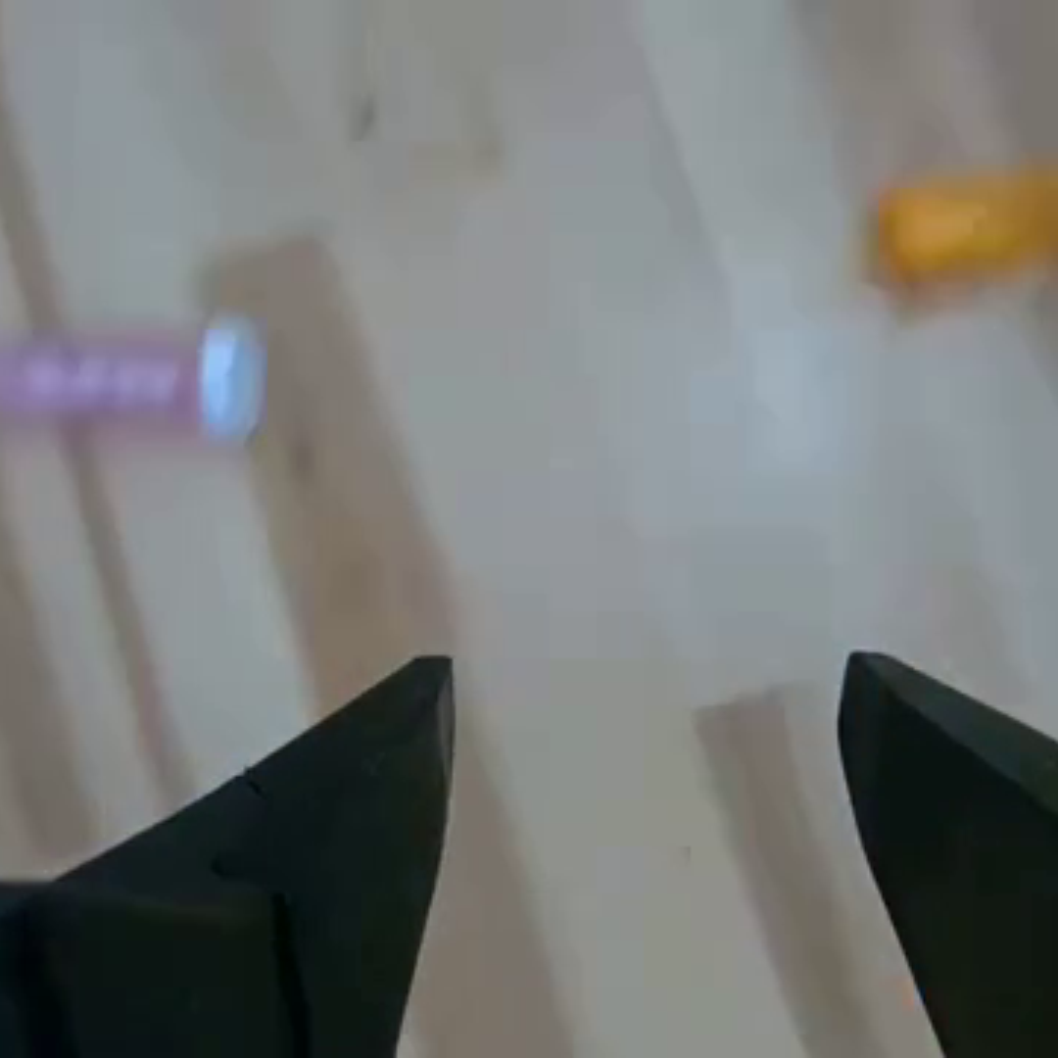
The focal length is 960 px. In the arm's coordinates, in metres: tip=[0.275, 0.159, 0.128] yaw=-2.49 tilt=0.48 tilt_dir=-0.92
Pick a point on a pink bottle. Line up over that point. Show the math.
Pink bottle: at (119, 383)
Going straight down, the gripper lands at: (601, 670)
Gap right in the picture ≈ -0.117 m
Gap up in the picture ≈ 0.068 m
Picture right, in the arm's axes = (cos(yaw), sin(yaw)) = (cos(-2.49), sin(-2.49)) = (-0.795, -0.606)
Picture up, in the arm's axes = (-sin(yaw), cos(yaw)) = (0.606, -0.795)
Move = gap right × picture right + gap up × picture up = -0.117 × (-0.795, -0.606) + 0.068 × (0.606, -0.795) = (0.134, 0.017) m
Goal = tip + move = (0.275, 0.159) + (0.134, 0.017) = (0.409, 0.176) m
Length of the move = √(0.134² + 0.017²) = 0.135 m
Lined up already (within 0.02 m)? 0.135 ≥ 0.02, so no
